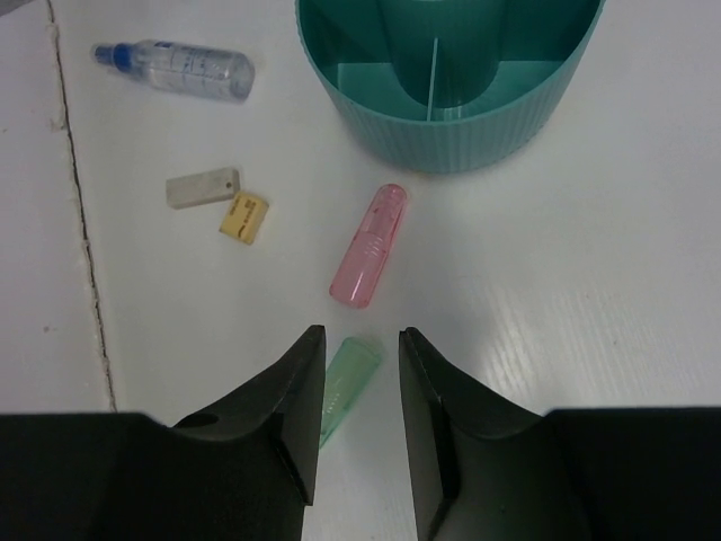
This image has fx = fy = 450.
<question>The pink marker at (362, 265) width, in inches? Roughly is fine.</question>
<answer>That'd be about 1 in.</answer>
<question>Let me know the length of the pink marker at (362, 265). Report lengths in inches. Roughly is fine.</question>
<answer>Probably 3 in.</answer>
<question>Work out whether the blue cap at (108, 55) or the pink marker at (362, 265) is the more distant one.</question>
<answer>Looks like the blue cap.</answer>
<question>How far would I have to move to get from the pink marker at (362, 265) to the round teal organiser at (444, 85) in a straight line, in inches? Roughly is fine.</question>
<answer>I get 5 in.</answer>
